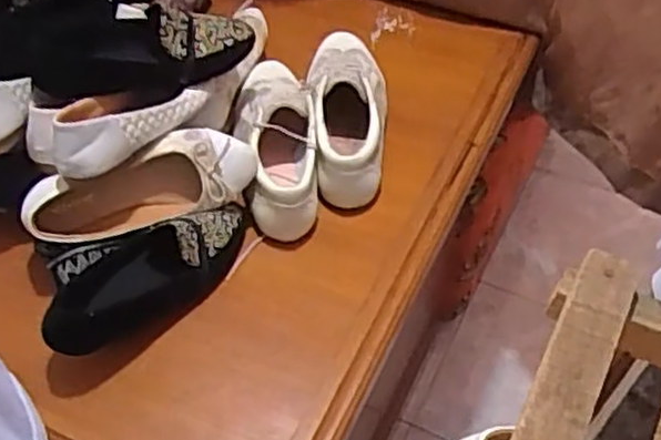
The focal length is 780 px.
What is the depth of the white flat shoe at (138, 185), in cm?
79.6
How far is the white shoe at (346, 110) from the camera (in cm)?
90.2
